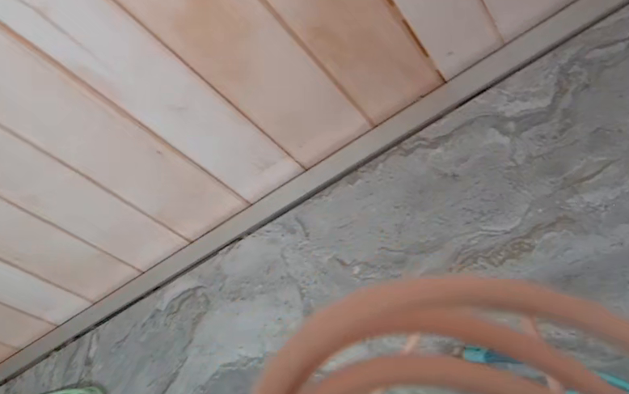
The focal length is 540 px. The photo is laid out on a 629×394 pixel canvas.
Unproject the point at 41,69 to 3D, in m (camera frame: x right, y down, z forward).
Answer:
(-0.196, -0.084, 0.358)

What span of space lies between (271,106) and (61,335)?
370mm

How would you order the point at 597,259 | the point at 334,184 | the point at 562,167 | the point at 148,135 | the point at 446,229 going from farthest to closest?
the point at 334,184 > the point at 148,135 > the point at 446,229 > the point at 562,167 > the point at 597,259

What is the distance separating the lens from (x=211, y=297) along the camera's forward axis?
486 mm

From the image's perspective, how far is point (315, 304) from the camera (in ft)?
1.405

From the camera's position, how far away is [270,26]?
367 mm

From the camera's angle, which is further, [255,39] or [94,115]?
[94,115]

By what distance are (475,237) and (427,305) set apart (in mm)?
319

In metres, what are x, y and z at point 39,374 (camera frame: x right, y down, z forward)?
(-0.304, 0.180, 0.583)

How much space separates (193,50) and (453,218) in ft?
0.691

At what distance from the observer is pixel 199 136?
43.9cm

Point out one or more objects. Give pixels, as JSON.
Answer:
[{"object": "limp salmon-pink cable", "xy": [496, 310]}]

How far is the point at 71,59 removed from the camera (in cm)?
35.6

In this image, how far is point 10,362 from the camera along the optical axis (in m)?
0.628

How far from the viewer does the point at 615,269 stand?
333 mm

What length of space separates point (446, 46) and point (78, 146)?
0.298 metres

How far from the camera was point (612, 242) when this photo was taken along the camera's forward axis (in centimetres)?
33.9

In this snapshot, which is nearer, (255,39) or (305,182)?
(255,39)
